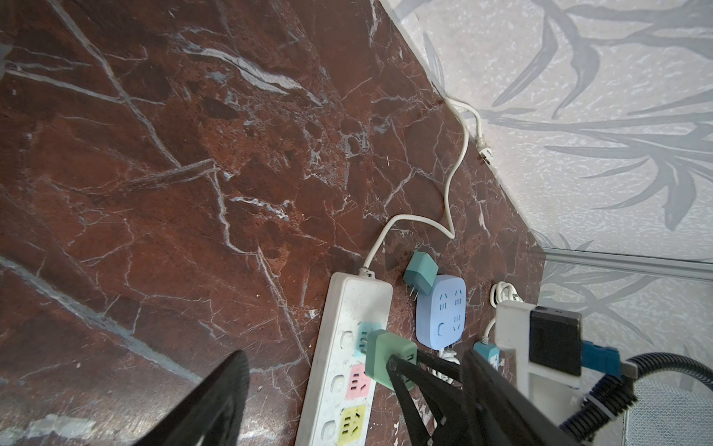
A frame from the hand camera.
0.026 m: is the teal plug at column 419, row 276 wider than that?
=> yes
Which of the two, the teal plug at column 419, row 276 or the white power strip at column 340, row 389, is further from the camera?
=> the teal plug
